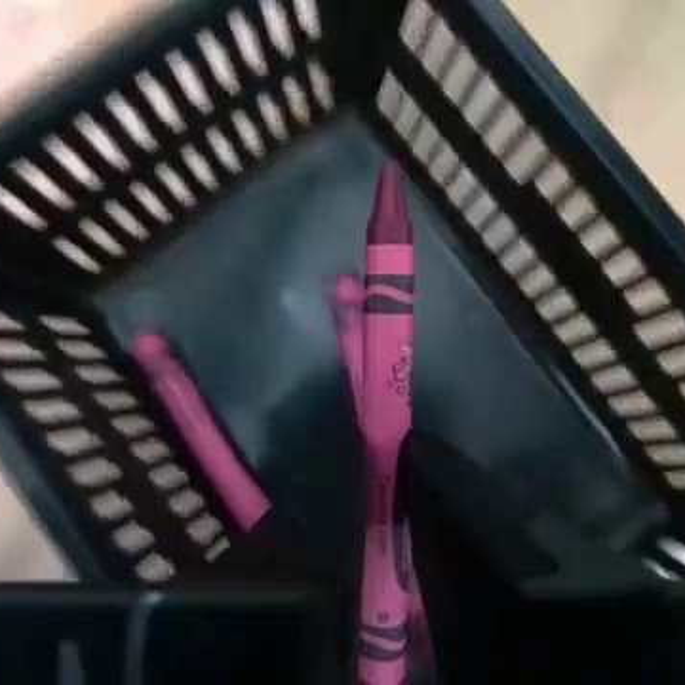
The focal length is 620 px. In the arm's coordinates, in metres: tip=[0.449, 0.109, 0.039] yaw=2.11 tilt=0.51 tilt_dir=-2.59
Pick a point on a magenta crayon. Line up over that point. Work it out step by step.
Magenta crayon: pixel (381, 389)
Spot straight below the gripper: (380, 449)
Gap right in the image ≈ -0.003 m
Gap up in the image ≈ 0.011 m
Image right, in the arm's axes = (cos(yaw), sin(yaw)) = (cos(2.11), sin(2.11)) = (-0.513, 0.858)
Image up, in the arm's axes = (-sin(yaw), cos(yaw)) = (-0.858, -0.513)
Move = gap right × image right + gap up × image up = -0.003 × (-0.513, 0.858) + 0.011 × (-0.858, -0.513) = (-0.008, -0.008) m
Goal = tip + move = (0.449, 0.109) + (-0.008, -0.008) = (0.441, 0.101) m
Distance to move = √((-0.008)² + (-0.008)²) = 0.011 m
Lined up to begin with (within 0.02 m)? 0.011 < 0.02, so yes
